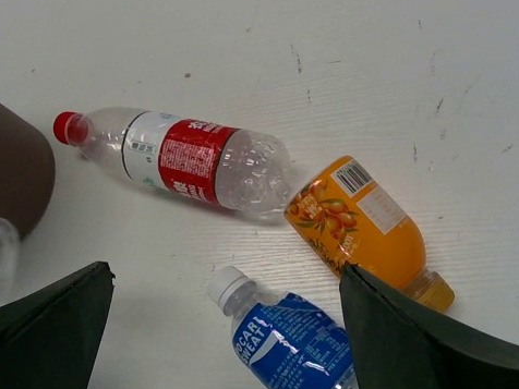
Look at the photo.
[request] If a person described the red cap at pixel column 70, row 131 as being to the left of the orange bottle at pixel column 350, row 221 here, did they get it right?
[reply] Yes.
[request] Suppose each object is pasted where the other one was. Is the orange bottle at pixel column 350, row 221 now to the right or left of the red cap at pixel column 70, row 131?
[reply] Left.
